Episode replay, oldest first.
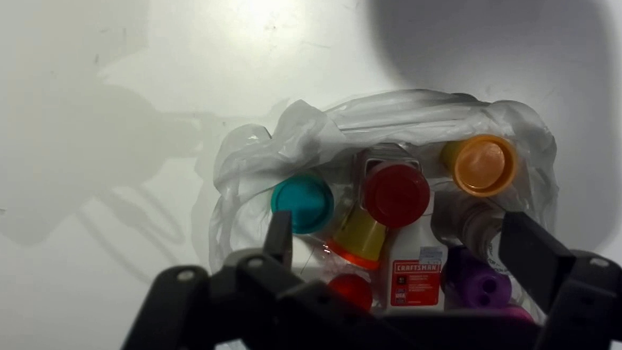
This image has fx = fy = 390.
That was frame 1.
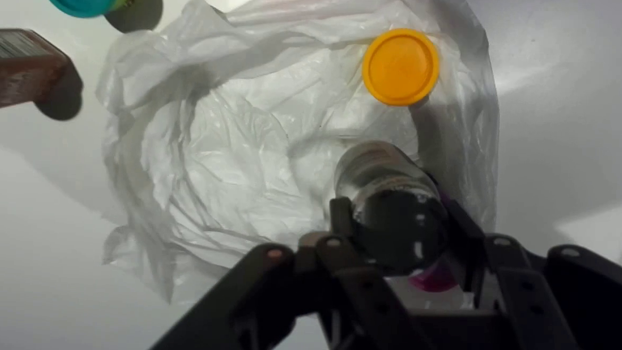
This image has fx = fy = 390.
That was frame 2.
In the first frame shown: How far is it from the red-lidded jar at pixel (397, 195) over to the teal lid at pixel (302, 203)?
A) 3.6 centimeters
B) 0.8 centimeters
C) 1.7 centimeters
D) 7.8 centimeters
D) 7.8 centimeters
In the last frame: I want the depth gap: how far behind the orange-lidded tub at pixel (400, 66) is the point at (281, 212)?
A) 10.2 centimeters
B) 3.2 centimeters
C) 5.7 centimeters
A) 10.2 centimeters
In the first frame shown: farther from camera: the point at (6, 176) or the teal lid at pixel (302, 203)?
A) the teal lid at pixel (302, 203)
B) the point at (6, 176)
B) the point at (6, 176)
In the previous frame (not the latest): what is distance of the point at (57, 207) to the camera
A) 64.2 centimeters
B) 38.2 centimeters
B) 38.2 centimeters
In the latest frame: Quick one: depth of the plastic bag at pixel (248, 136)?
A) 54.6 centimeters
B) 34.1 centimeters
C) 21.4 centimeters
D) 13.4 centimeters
B) 34.1 centimeters
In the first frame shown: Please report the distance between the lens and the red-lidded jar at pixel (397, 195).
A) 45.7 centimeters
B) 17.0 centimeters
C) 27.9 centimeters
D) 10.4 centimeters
C) 27.9 centimeters
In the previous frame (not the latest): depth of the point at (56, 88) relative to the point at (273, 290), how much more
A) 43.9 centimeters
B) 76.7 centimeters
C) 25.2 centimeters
C) 25.2 centimeters
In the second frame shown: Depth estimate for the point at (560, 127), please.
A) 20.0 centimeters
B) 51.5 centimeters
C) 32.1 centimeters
C) 32.1 centimeters
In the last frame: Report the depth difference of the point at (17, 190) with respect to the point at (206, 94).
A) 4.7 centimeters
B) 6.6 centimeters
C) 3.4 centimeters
B) 6.6 centimeters
